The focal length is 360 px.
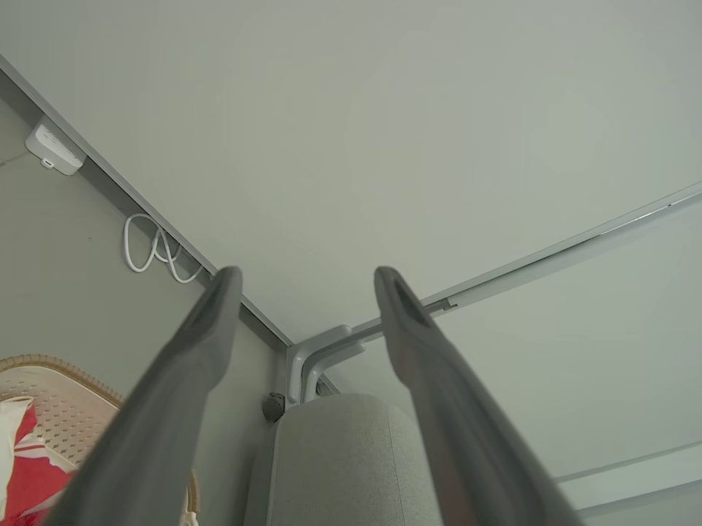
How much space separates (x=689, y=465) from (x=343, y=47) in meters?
1.71

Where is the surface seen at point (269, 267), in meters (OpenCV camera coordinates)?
(-0.185, 0.009, 0.807)

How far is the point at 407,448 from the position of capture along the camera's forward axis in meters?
0.62

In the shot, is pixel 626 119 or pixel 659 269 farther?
pixel 659 269

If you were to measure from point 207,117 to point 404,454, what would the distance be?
26.24 inches

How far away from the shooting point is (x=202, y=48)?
532 mm

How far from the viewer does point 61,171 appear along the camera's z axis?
61.7cm

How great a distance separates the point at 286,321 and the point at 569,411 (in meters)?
0.97

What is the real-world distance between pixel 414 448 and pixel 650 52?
2.527 ft

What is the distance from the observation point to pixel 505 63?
0.58 metres

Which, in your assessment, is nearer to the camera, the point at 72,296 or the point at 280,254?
the point at 72,296

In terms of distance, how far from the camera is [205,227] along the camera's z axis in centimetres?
73.3

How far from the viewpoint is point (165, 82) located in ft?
1.83

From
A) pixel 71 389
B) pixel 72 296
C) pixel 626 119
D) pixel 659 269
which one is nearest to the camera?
pixel 71 389

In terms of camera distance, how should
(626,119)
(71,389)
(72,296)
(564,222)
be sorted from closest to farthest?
(71,389), (72,296), (626,119), (564,222)

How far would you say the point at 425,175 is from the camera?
0.69m

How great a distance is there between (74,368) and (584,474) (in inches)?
69.69

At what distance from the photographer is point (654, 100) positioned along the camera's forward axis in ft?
2.07

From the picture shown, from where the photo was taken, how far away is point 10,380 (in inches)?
13.27

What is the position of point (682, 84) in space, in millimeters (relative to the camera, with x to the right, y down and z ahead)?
(570, -307, 618)

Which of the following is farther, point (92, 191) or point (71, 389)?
point (92, 191)

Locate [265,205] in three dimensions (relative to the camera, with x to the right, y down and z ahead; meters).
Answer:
(-0.171, -0.117, 0.711)

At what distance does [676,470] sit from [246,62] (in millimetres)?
1808
